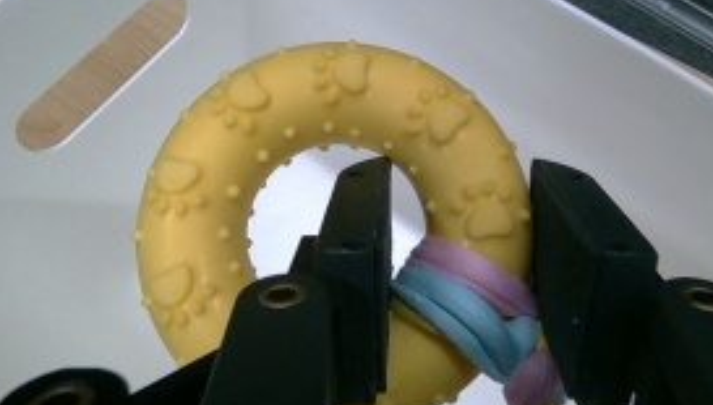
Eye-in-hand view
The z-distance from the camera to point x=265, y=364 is 6.0 cm.
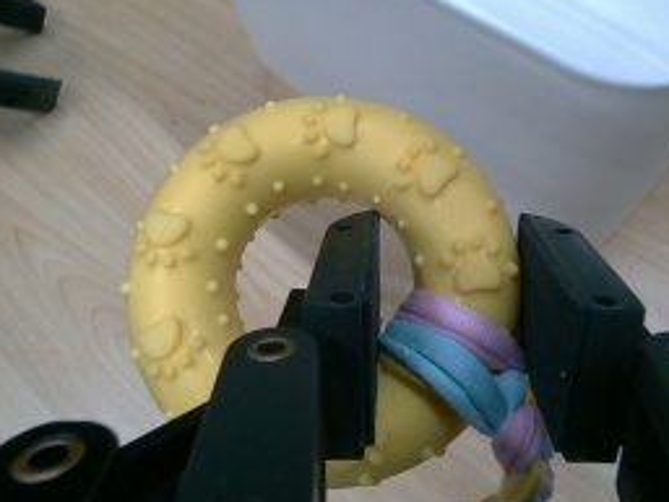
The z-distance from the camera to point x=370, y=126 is 9.7 cm.
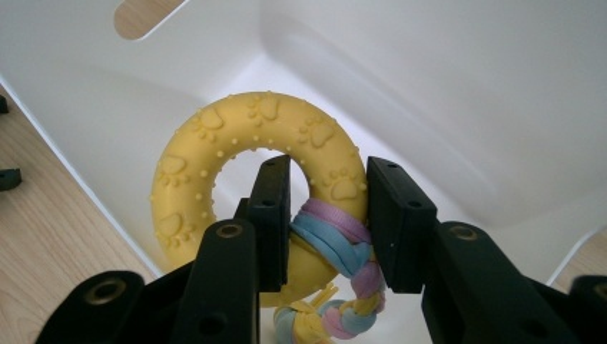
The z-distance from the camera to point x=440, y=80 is 20.8 cm.
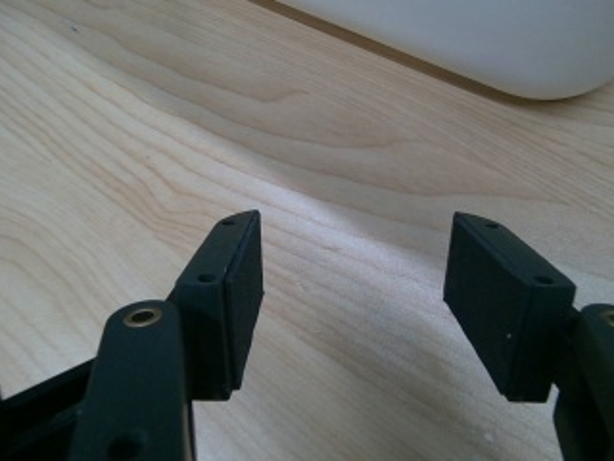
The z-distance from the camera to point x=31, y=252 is 16.0 cm.
